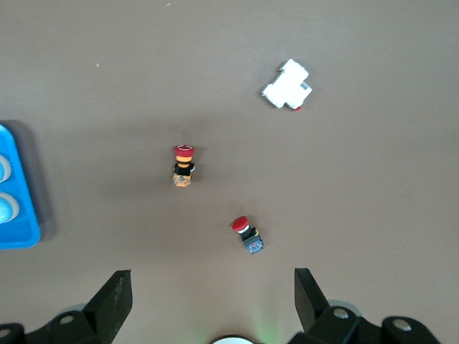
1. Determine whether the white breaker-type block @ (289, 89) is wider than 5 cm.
Yes
